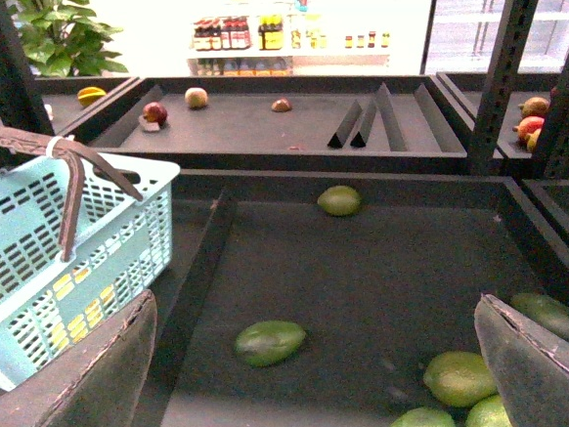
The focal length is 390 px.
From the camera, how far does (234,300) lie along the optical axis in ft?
2.15

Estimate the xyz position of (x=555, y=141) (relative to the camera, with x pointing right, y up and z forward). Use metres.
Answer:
(0.563, 0.150, 0.803)

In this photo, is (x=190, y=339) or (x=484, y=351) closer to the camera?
(x=484, y=351)

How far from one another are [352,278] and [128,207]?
1.289ft

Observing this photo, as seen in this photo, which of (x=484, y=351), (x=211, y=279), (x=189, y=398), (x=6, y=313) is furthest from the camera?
(x=211, y=279)

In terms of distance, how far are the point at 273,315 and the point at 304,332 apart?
78mm

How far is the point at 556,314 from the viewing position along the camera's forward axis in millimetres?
552

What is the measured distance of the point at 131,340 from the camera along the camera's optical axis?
0.08 meters

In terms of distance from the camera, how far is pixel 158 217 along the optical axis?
62.9 centimetres

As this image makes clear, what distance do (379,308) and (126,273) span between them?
0.40 m

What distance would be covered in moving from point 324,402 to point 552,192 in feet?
2.21

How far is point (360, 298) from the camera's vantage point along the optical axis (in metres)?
0.65

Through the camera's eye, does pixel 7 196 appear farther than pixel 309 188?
No

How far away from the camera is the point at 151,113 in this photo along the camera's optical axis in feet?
4.21

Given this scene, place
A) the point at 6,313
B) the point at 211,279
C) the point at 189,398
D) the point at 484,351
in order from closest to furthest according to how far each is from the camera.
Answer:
the point at 484,351
the point at 6,313
the point at 189,398
the point at 211,279

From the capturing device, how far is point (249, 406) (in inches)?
19.59

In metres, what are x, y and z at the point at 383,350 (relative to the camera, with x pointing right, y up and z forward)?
(0.144, -0.198, 0.559)

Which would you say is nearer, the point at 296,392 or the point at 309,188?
the point at 296,392

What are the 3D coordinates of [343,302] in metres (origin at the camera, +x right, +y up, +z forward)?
(0.098, -0.148, 0.646)

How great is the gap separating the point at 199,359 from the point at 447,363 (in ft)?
1.10

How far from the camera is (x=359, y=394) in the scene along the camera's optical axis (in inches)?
19.82

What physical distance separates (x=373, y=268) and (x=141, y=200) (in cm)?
42.2

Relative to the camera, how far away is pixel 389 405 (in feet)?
1.59
